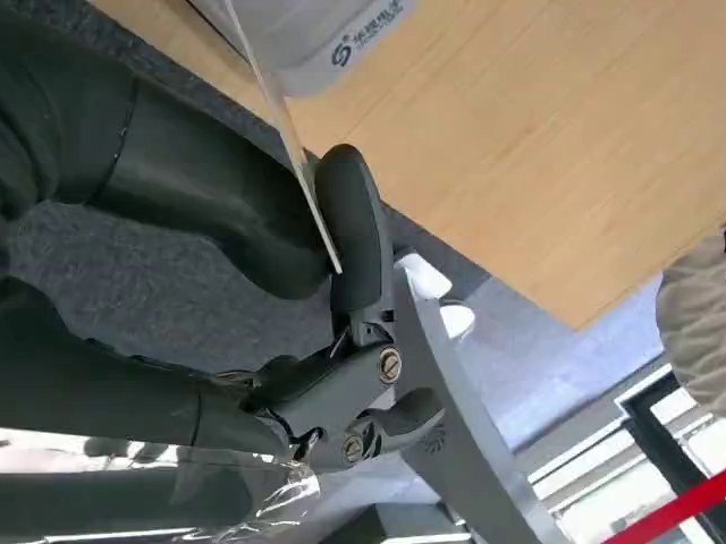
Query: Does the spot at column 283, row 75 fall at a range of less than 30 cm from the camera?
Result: yes
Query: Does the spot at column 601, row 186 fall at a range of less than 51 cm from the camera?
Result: yes
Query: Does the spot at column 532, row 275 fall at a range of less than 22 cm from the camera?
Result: no
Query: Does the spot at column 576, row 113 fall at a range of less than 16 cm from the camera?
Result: no
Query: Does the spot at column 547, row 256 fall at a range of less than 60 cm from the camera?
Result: yes
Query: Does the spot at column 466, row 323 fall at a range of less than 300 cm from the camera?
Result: yes
